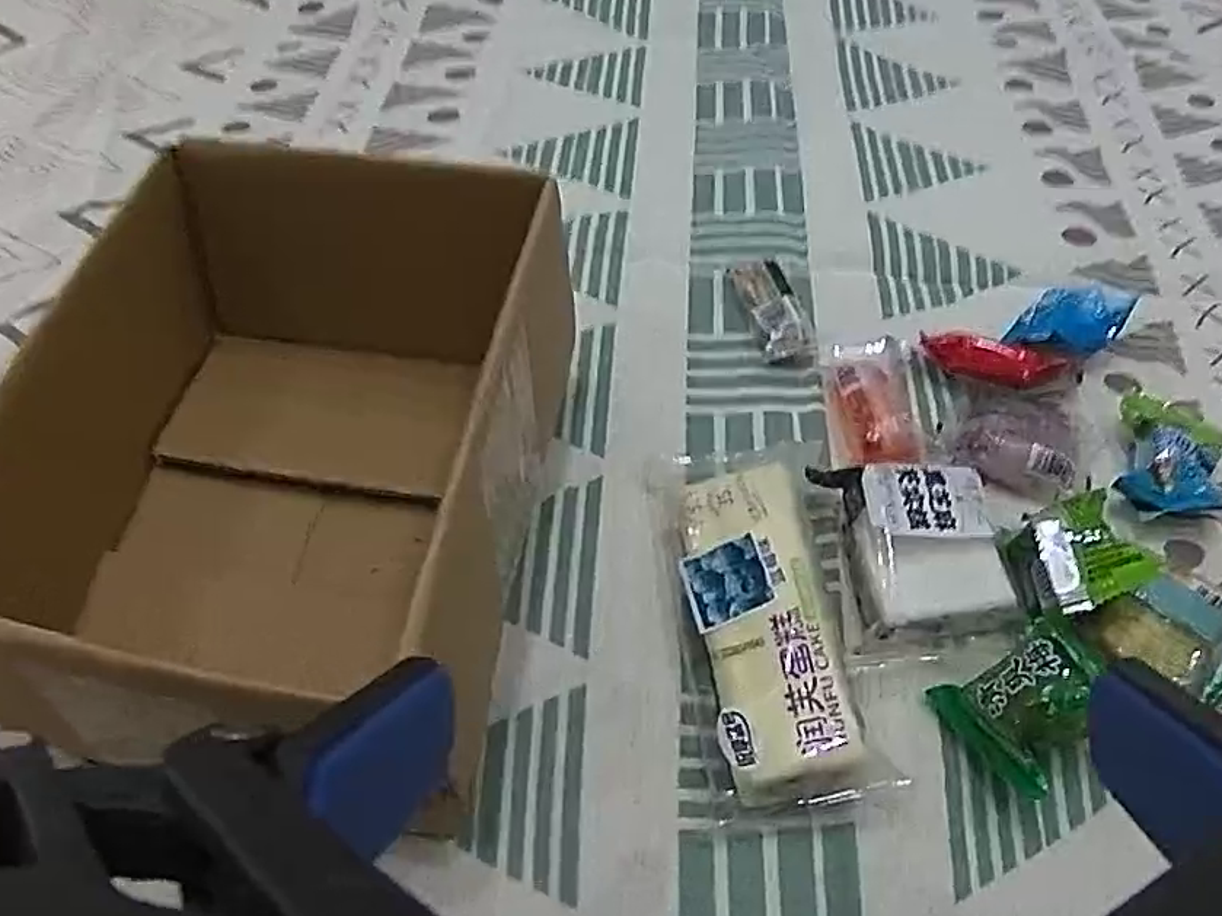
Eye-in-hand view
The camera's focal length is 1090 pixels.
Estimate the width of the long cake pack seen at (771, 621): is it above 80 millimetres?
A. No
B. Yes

A.

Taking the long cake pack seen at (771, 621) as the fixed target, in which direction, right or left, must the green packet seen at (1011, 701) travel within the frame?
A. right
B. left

B.

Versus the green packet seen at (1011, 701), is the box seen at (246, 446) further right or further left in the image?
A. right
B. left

B.

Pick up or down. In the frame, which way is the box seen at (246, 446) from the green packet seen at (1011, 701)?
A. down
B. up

B.

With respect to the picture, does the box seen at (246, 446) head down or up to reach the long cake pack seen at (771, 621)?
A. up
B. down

B.

